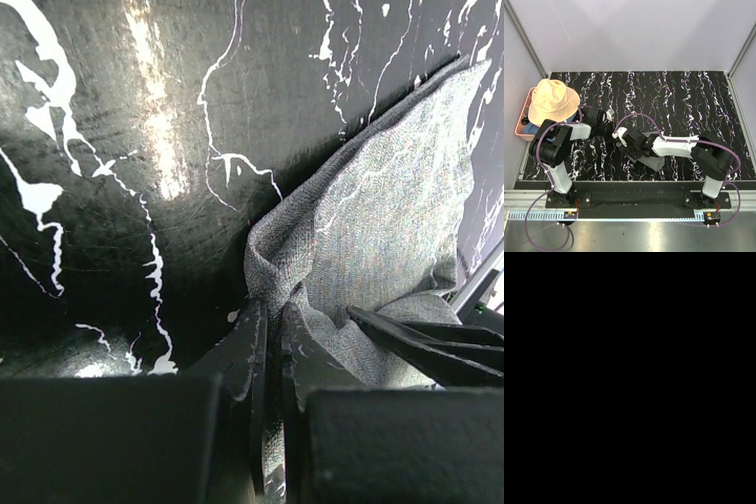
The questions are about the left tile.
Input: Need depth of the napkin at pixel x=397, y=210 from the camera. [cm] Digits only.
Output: 22.0
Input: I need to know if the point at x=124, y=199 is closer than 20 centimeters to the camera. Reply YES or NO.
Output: YES
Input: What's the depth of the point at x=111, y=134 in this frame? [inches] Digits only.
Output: 3.7
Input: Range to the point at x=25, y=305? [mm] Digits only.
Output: 95
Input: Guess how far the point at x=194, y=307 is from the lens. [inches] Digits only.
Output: 5.4
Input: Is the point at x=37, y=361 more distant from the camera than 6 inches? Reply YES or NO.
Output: NO
